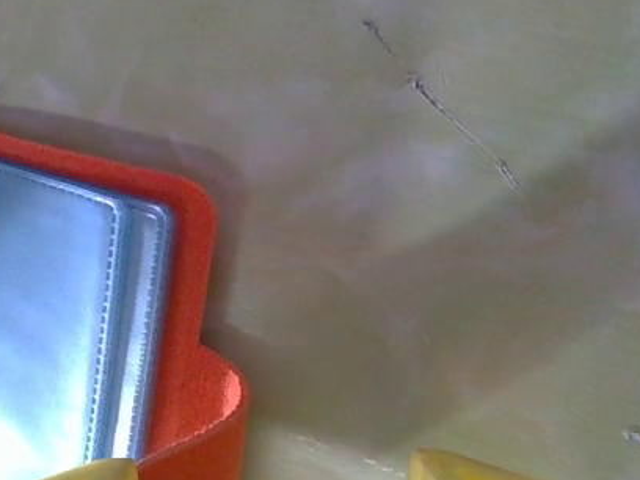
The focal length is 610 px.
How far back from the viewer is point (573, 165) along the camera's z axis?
9.7cm

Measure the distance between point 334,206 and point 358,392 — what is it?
3.4cm

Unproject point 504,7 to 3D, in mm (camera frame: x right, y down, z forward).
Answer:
(28, -35, 96)

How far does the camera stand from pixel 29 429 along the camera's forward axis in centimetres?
12.0

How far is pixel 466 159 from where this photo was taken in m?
0.101

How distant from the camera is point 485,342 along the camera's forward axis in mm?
105

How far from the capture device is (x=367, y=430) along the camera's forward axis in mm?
113

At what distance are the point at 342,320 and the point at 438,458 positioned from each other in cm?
3.1

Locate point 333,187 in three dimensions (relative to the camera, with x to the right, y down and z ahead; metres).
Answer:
(0.002, -0.009, 0.107)

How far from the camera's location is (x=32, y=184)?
0.111 metres

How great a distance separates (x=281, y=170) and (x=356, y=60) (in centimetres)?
2.3

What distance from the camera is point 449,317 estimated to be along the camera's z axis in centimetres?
10.6

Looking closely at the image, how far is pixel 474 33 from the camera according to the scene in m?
0.097

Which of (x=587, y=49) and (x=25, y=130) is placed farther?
(x=25, y=130)

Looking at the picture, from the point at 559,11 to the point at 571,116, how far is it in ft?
0.051

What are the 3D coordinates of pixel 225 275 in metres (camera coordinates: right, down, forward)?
(-0.018, 0.007, 0.115)

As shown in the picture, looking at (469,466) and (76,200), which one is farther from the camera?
(76,200)

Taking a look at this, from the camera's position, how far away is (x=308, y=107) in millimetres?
105

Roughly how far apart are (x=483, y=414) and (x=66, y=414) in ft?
0.260

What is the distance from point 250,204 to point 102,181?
0.095ft
